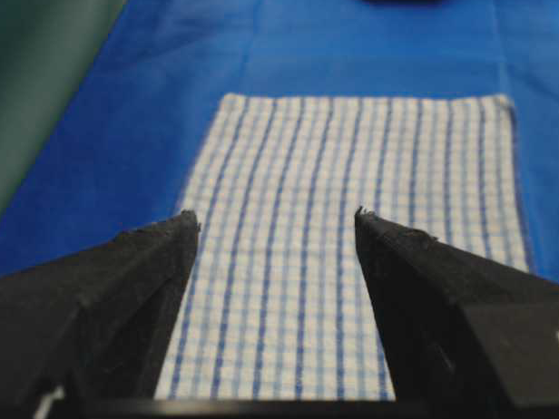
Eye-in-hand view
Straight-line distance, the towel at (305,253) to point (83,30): 353 mm.
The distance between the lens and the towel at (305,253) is 437 mm.
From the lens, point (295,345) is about 386 mm away.
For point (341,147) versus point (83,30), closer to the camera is point (341,147).
